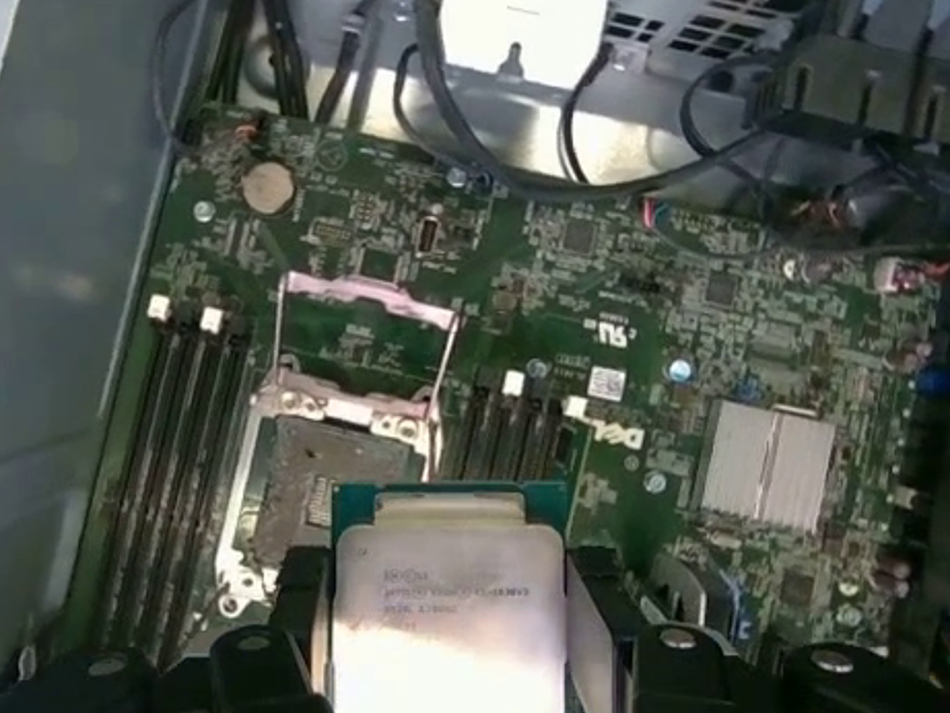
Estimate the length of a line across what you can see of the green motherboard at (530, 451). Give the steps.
True size ~ 30.1 cm
Edges: (123, 370), (889, 523)
Apparent size = sqrt((889 - 123)**2 + (523 - 370)**2) = 781 px
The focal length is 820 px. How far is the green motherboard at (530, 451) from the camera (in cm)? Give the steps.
Distance = focal length * true size / apparent size = 820 * 30.1 / 781 = 31.6 cm
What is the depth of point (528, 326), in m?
0.32
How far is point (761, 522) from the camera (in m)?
0.31
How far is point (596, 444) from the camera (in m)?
0.32
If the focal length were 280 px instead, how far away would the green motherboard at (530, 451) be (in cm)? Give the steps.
Distance = focal length * true size / apparent size = 280 * 30.1 / 781 = 10.8 cm
